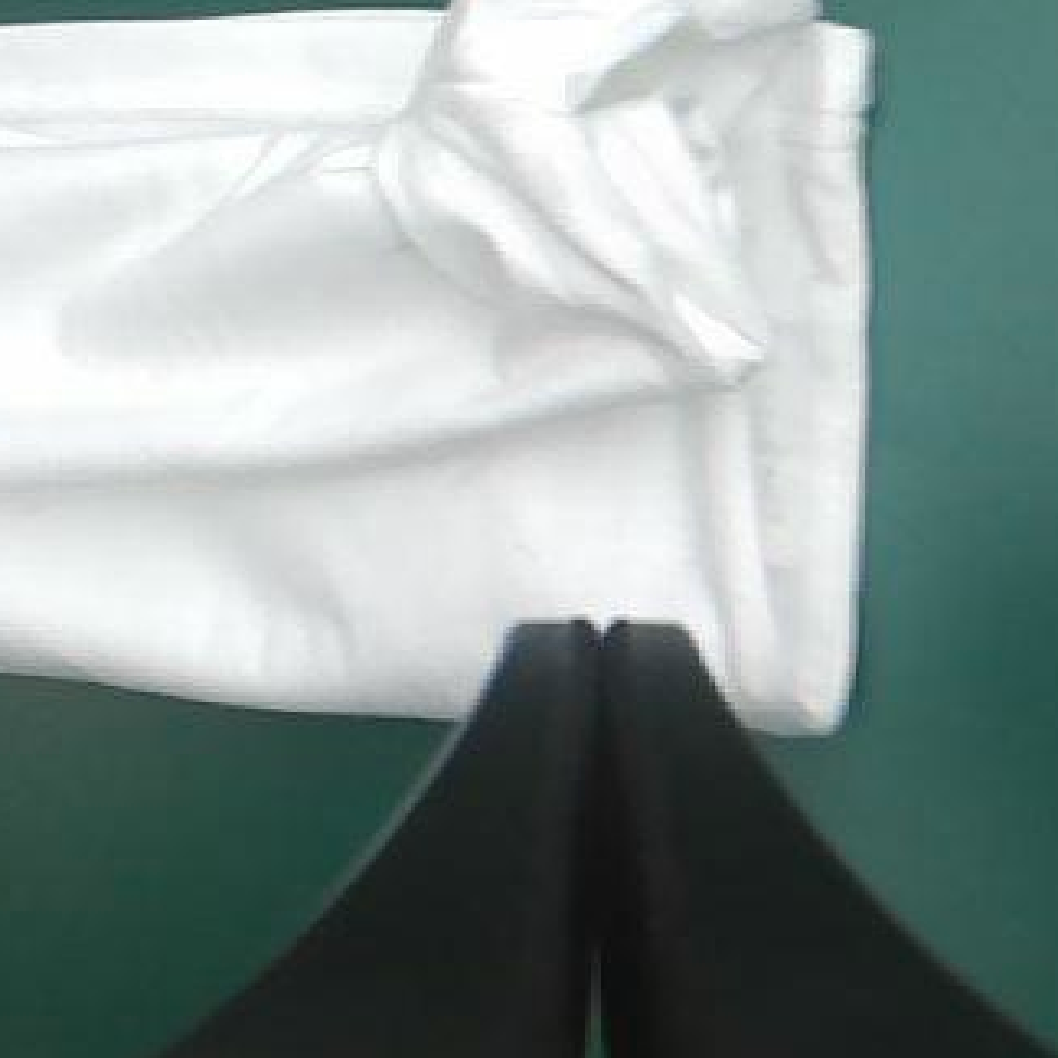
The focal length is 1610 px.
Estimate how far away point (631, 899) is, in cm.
8.7
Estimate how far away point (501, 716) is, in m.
0.10
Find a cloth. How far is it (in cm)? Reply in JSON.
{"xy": [262, 357], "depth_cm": 33.8}
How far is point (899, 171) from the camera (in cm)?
31.0
